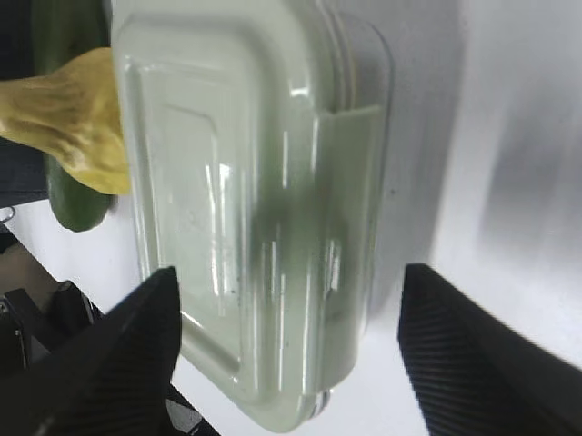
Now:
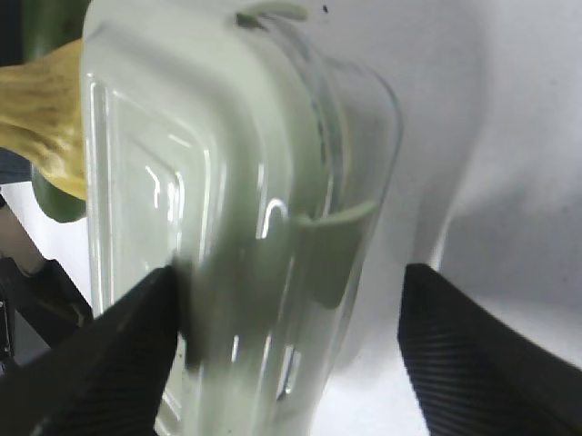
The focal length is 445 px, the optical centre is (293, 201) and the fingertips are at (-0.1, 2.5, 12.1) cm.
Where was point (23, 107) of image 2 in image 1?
[48, 108]
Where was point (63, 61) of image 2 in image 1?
[77, 70]
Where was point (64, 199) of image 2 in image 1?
[84, 199]
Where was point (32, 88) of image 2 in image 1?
[54, 92]
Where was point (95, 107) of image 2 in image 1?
[131, 89]
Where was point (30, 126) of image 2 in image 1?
[54, 125]
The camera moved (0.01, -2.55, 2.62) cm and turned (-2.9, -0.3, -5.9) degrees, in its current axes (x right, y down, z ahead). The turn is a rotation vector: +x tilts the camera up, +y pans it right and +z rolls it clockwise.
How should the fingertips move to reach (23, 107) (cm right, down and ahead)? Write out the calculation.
Match in image 1: (48, 108)
Lens distortion: small
Corrected for the turn = (48, 108) rotated by (2.9, 0.3, 5.9) degrees = (60, 60)
Shift in y = 60 - 107 = -47 px
Pixels from centre = 60 - 201 = -141 px
Depth = (focal length * move down - pixels from centre * move ahead) / shift = (445 * (-2.55) - (-141) * 2.62) / (-47) = (-1134.75 - (-369.42)) / (-47) = -765.33 / (-47) = 16.3 cm
Right of the camera = (x - centre x) * depth / focal length = (23 - 293) * 16.3 / 445 = -9.9 cm
Down from the camera = (y - centre y) * depth / focal length = (107 - 201) * 16.3 / 445 = -3.4 cm
Offset = (right, down, depth) - fingertips = (-9.9, -3.4, 16.3) - (-0.1, 2.5, 12.1) = (-9.8, -5.9, 4.2) cm
Between the fingers? no
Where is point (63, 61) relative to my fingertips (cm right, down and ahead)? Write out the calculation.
Match in image 1: (77, 70)
Lens distortion: small
Corrected for the turn = (77, 70) rotated by (2.9, 0.3, 5.9) degrees = (92, 24)
Shift in y = 24 - 61 = -37 px
Pixels from centre = 24 - 201 = -177 px
Depth = (focal length * move down - pixels from centre * move ahead) / shift = (445 * (-2.55) - (-177) * 2.62) / (-37) = (-1134.75 - (-463.74)) / (-37) = -671.01 / (-37) = 18.1 cm
Right of the camera = (x - centre x) * depth / focal length = (63 - 293) * 18.1 / 445 = -9.4 cm
Down from the camera = (y - centre y) * depth / focal length = (61 - 201) * 18.1 / 445 = -5.7 cm
Offset = (right, down, depth) - fingertips = (-9.4, -5.7, 18.1) - (-0.1, 2.5, 12.1) = (-9.3, -8.2, 6.0) cm
Between the fingers? no
